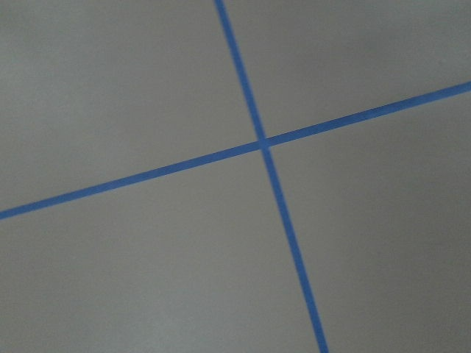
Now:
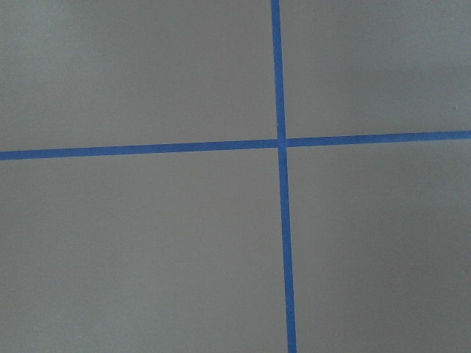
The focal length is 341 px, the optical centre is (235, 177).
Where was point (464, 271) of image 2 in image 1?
out of view
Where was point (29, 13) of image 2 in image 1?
[53, 26]
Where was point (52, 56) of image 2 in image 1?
[80, 64]
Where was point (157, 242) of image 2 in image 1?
[203, 231]
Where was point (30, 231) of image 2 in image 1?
[84, 234]
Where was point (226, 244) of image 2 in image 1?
[271, 226]
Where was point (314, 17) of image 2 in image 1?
out of view
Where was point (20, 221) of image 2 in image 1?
[74, 226]
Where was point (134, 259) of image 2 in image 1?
[183, 251]
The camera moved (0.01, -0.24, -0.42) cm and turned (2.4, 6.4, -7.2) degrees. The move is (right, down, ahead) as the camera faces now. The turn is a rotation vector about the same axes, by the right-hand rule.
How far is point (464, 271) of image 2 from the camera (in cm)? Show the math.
Same point in image 1: out of view, so can't triangulate
Depth: about 40.0 cm
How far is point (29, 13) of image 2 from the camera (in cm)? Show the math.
Same point in image 1: (53, 26)
Lens distortion: small
Without the rotation = (53, 26) rotated by (-2.4, -6.4, 7.2) degrees = (26, 9)
Parallax in y = 9 - 13 = -4 px, too small to triangulate
Depth: about 40.9 cm
